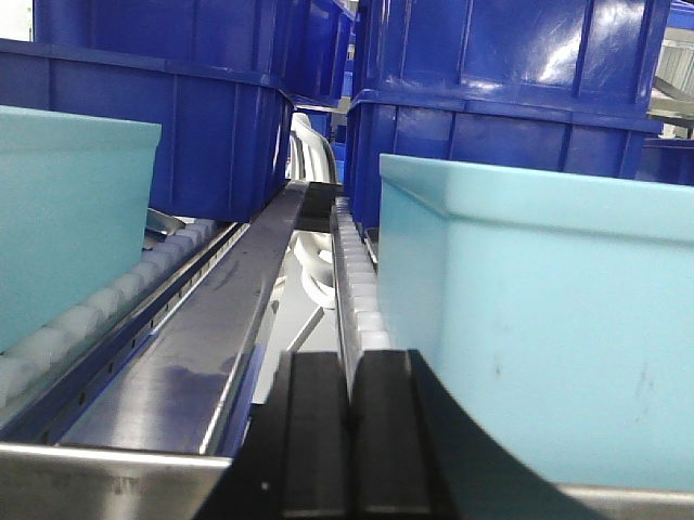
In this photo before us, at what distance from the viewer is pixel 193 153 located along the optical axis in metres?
0.604

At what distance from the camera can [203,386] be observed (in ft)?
0.785

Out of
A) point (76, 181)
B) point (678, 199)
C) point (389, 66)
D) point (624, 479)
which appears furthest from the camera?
point (389, 66)

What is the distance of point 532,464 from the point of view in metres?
0.227

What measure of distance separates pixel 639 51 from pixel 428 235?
19.99 inches

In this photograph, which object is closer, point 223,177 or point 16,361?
point 16,361

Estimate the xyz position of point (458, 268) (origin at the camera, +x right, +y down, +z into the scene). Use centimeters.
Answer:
(4.3, 1.0, 20.5)

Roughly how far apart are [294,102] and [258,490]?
2.632ft

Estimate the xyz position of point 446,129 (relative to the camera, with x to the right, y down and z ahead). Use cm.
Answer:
(11.4, -13.0, 61.4)

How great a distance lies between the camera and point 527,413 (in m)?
0.217

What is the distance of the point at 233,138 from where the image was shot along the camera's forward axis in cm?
60.3

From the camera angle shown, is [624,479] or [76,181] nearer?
[624,479]

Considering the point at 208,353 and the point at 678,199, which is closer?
the point at 678,199

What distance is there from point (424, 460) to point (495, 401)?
0.485ft

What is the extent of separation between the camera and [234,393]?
243 millimetres

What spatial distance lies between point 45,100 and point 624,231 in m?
0.591

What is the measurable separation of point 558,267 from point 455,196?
0.046 meters

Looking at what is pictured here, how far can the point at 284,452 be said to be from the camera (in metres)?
0.082

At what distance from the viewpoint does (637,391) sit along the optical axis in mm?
220

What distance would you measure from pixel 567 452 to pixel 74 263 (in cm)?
29.4

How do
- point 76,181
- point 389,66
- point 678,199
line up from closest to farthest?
point 678,199 → point 76,181 → point 389,66

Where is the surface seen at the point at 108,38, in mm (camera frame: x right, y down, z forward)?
(-278, -240, 635)

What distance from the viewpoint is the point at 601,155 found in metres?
0.615
